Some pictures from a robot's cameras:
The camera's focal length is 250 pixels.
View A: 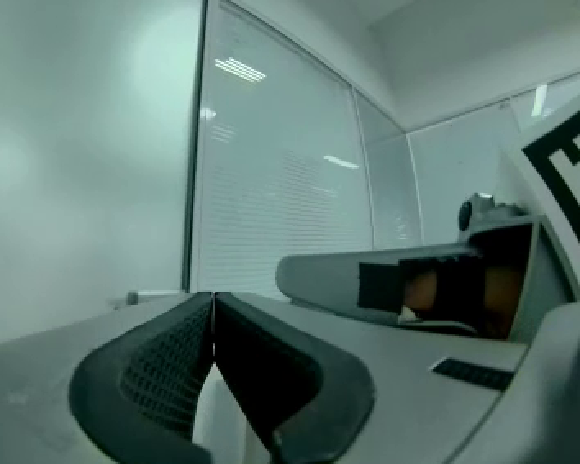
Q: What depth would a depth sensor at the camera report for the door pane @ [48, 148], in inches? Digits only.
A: 16.3
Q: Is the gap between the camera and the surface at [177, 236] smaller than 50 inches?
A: Yes
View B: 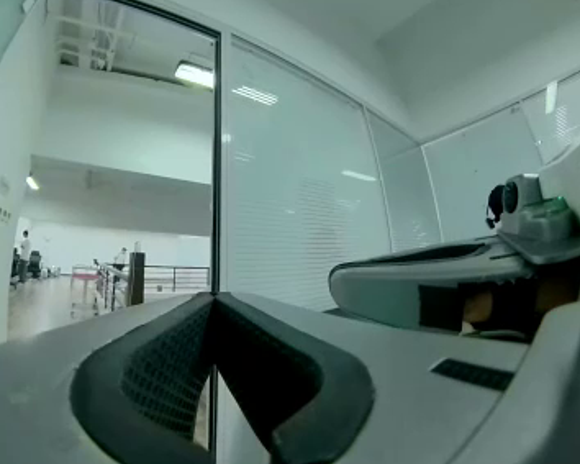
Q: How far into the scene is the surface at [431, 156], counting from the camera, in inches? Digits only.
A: 110.5
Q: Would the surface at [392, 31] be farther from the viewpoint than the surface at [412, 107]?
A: No
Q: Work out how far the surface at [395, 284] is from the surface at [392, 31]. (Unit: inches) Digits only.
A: 136.2
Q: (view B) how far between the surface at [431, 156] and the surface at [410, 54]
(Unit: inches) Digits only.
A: 53.8
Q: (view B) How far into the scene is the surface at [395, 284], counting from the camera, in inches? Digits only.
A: 5.6
